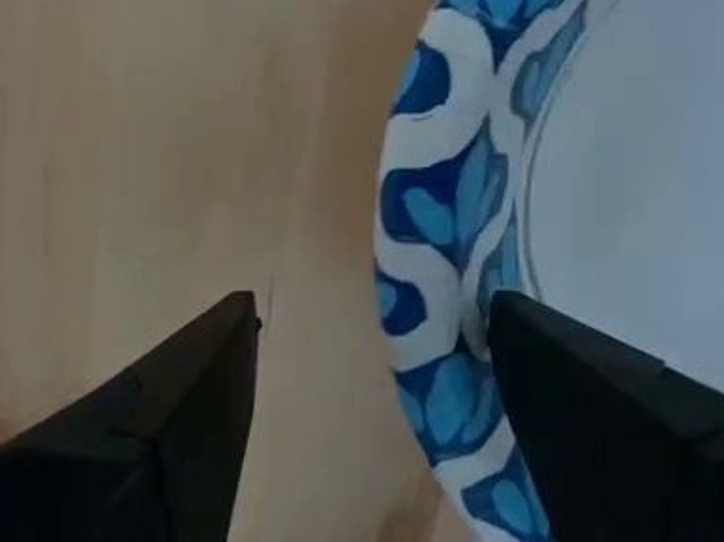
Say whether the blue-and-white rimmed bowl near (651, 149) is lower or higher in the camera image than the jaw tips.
Higher.

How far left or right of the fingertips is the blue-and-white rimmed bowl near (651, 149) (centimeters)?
5.8 cm to the right.

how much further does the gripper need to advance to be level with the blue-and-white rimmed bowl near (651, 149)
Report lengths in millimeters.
29 mm.

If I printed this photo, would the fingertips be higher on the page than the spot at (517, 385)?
Yes.

